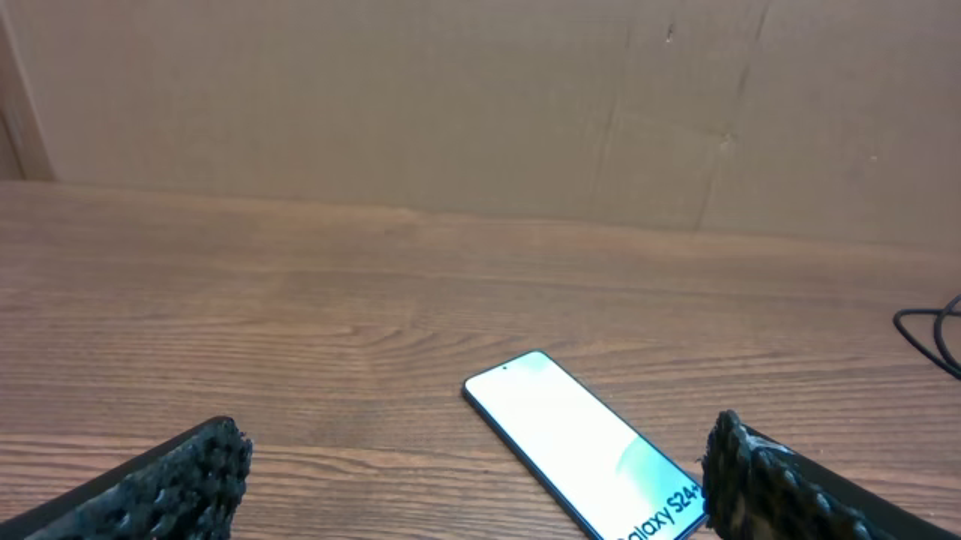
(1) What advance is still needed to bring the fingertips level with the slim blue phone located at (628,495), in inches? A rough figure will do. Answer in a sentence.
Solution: Measured along the approach axis, the fingertips are short of the slim blue phone located at (628,495) by 5 in.
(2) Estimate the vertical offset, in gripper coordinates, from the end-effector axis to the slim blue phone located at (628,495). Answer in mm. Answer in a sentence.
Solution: The up/down offset of the slim blue phone located at (628,495) from the tool axis, in the tool frame, is 163 mm down.
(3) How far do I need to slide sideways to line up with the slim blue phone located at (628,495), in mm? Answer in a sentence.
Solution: Centering the tool tip on the slim blue phone located at (628,495) calls for a sideways translation of 83 mm to the right.
